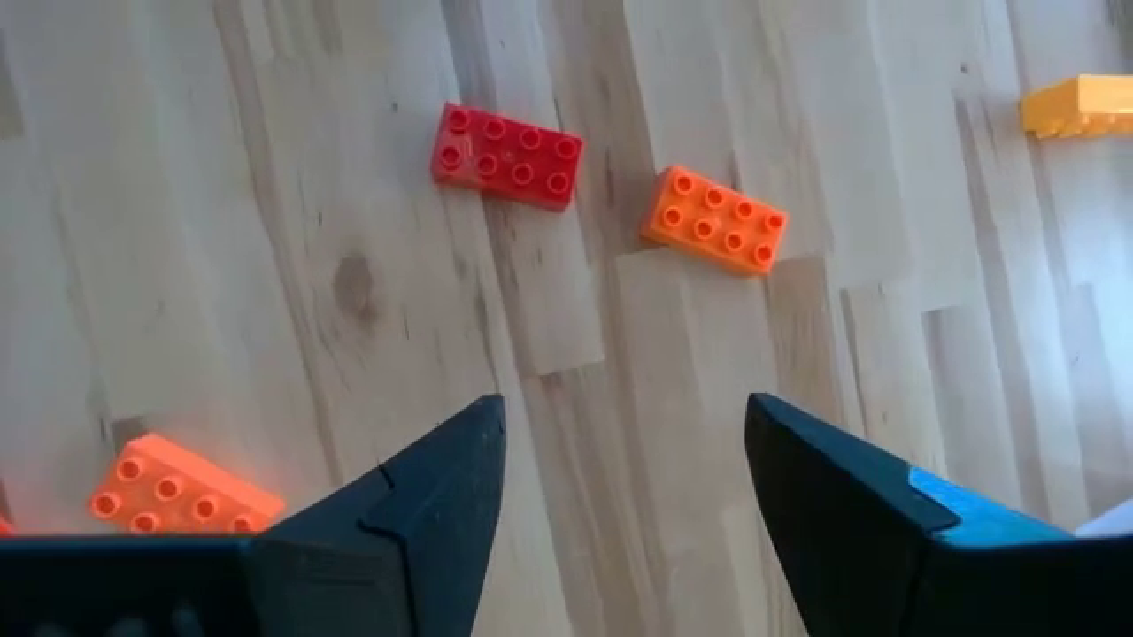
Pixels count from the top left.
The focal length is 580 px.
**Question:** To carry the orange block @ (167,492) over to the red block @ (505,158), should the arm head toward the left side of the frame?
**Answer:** no

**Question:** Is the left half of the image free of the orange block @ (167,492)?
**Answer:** no

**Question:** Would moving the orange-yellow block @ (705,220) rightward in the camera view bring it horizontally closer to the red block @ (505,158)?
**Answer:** no

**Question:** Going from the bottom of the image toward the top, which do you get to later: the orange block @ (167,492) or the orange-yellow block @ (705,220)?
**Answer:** the orange-yellow block

